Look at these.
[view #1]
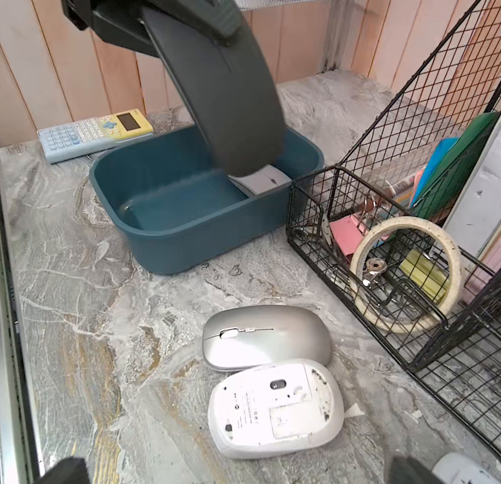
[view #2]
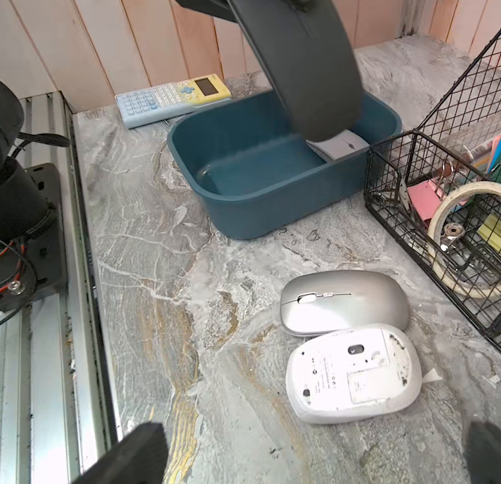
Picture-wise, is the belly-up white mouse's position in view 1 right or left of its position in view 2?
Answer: left
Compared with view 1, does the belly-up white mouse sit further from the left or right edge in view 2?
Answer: left
